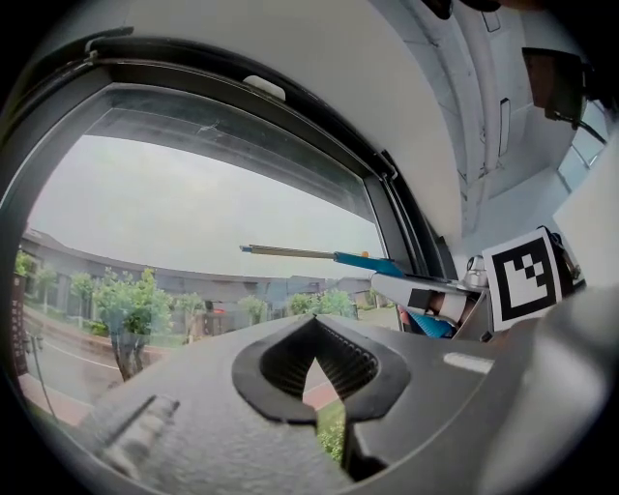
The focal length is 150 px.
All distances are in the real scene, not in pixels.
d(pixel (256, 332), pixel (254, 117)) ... 38.8 cm
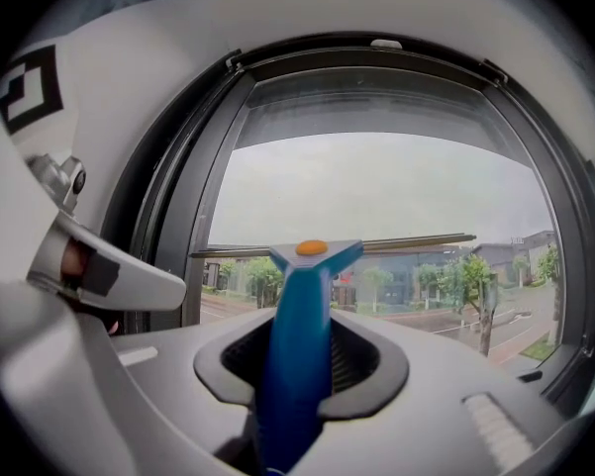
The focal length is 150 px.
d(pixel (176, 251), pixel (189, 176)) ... 11.6 cm
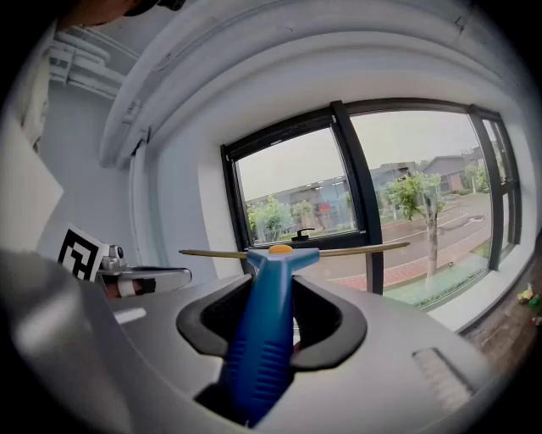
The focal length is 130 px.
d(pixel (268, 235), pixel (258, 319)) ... 88.7 cm
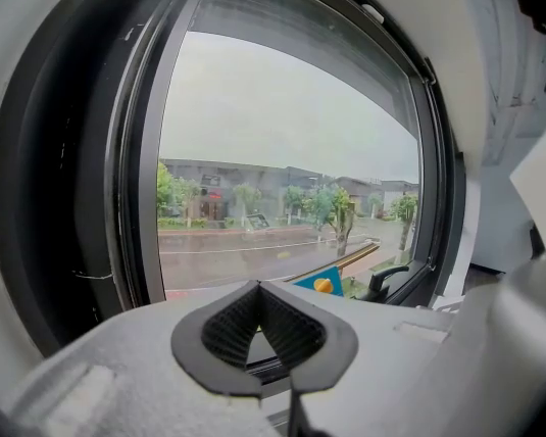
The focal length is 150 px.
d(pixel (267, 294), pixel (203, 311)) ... 4.1 cm
